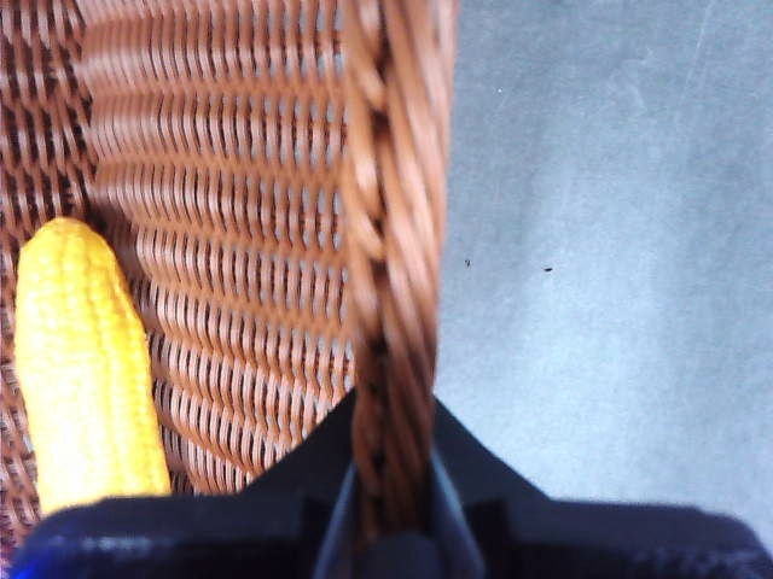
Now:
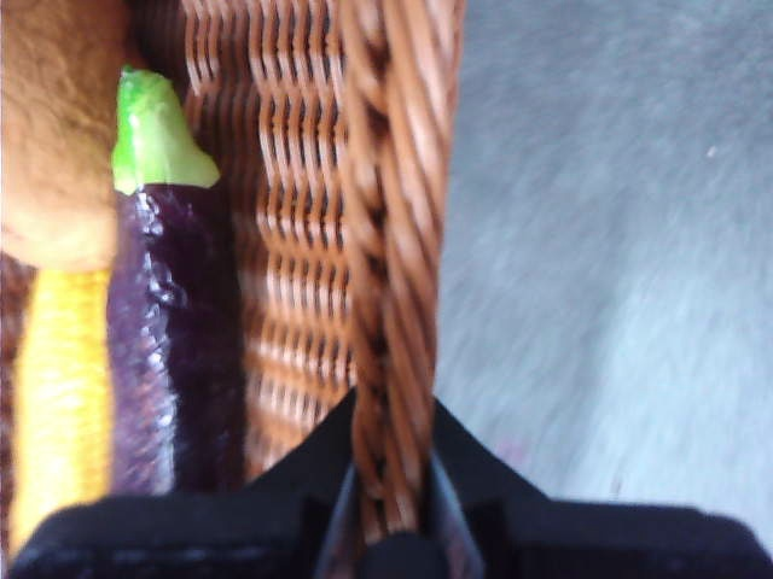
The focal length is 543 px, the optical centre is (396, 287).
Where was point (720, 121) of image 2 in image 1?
[497, 79]
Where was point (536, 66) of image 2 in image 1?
hidden
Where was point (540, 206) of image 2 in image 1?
hidden
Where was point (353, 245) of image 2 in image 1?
moved
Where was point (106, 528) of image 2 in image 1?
on the gripper
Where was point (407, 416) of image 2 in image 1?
moved
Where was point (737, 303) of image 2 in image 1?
[510, 162]
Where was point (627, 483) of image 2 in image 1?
[469, 261]
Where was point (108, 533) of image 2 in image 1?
on the gripper
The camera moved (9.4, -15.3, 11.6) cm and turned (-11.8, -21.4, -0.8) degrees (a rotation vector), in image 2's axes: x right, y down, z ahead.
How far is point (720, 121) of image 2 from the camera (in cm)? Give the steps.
Match in image 1: (497, 79)
Lens distortion: small
Without the rotation = (497, 79) rotated by (11.8, 21.4, 0.8) degrees = (770, -112)
Shift in y = -112 - 121 = -233 px
Pixels from centre = -112 - 287 = -399 px
Depth = (focal length · move down - pixels from centre · move ahead) / shift = (543 · (-15.3) - (-399) · 11.6) / (-233) = (-8307.9 - (-4628.4)) / (-233) = -3679.5 / (-233) = 15.8 cm
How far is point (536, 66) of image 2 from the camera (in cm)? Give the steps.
Match in image 1: hidden, so can't triangulate
Depth ≈ 17.0 cm
